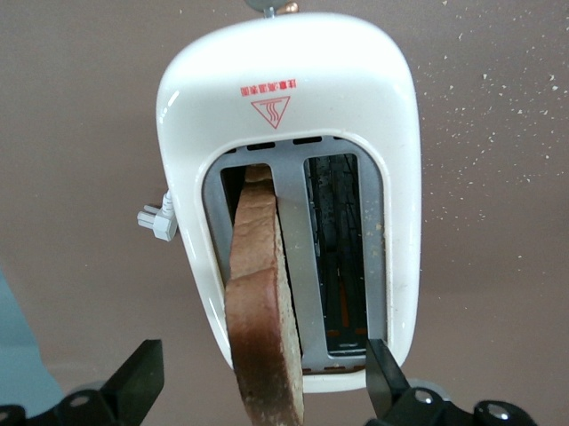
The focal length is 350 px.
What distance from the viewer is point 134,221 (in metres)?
0.363

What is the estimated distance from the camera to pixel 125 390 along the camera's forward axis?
0.116 meters

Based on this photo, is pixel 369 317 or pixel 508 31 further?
pixel 508 31

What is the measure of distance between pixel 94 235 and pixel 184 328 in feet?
0.499

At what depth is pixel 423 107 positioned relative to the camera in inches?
11.64

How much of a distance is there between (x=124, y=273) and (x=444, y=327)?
0.373 metres

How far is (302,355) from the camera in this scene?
8.42 inches

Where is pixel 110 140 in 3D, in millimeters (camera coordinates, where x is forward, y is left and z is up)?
(327, 169, 73)

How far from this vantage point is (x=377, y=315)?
193 millimetres

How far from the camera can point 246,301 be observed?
12.5 centimetres

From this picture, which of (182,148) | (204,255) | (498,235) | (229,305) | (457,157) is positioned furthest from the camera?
(498,235)

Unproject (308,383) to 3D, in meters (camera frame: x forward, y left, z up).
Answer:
(0.220, -0.013, -0.107)

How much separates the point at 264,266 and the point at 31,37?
0.316 meters

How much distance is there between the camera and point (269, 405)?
129mm

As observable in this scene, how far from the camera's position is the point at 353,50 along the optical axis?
0.458 feet

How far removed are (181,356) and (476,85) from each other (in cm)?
44.3
